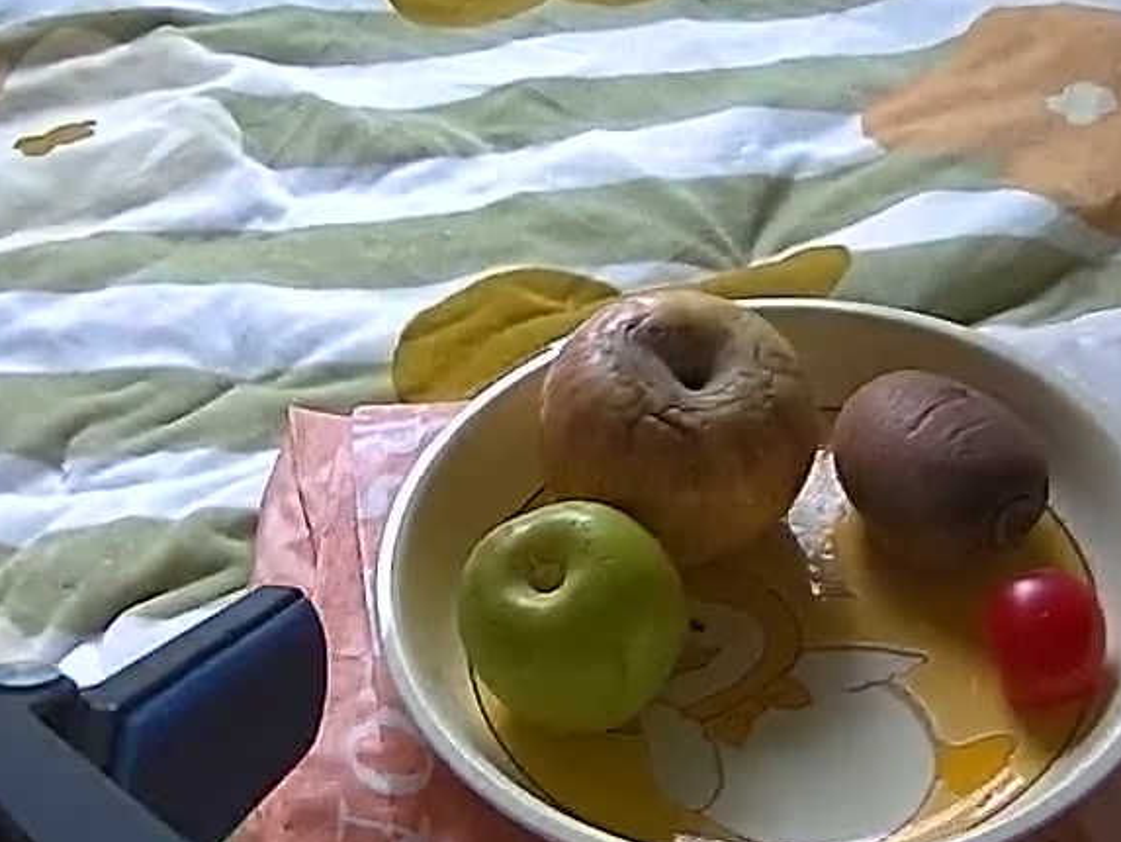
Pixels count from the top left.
Q: Planning a pinch grasp on the kiwi at (941, 468): how wide is it?
A: ~4.9cm.
Q: In this picture, how far from the camera is the red tomato at (1049, 637)?
A: ~33.2cm.
Q: At what distance from the camera does the kiwi at (941, 468) appear?
A: ~36.5cm.
